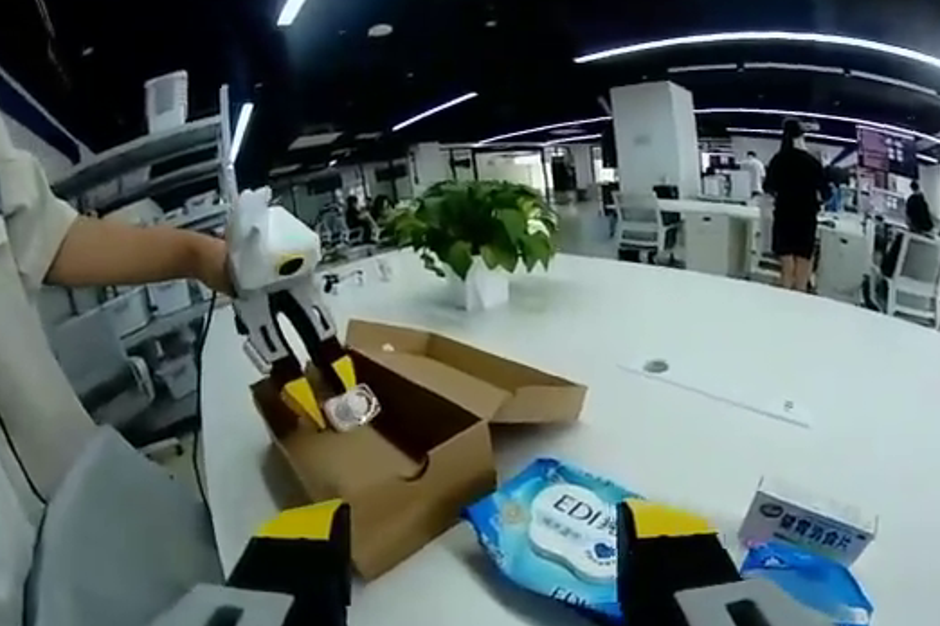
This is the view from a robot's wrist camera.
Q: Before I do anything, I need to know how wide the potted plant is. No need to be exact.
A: 11 in
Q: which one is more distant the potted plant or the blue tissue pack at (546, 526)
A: the potted plant
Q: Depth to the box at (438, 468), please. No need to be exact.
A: 11 in
